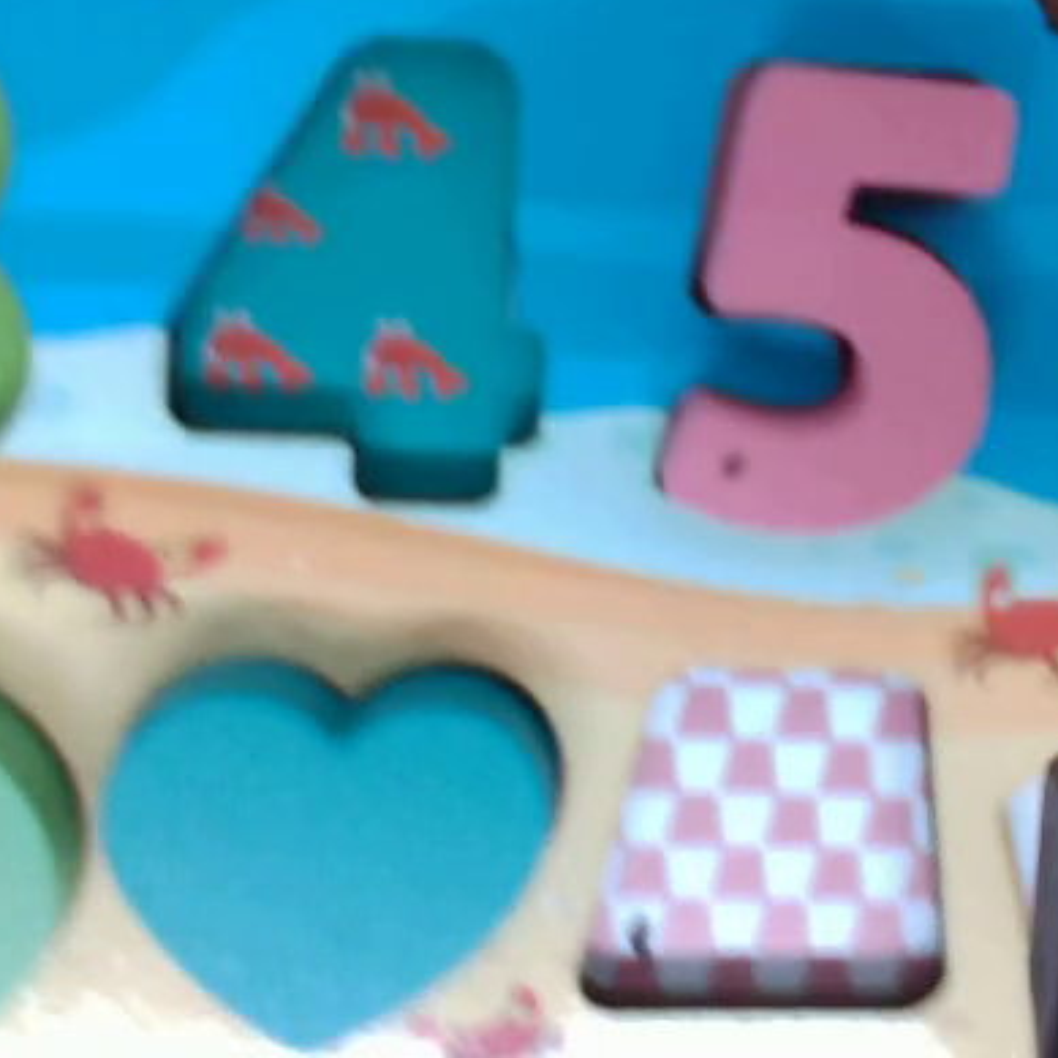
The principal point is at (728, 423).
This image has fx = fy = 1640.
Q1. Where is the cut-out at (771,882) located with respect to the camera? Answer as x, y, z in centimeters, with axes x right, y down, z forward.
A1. (0.4, 4.4, 15.8)

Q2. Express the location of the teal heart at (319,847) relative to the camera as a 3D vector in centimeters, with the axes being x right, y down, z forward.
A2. (-3.5, 3.6, 14.0)

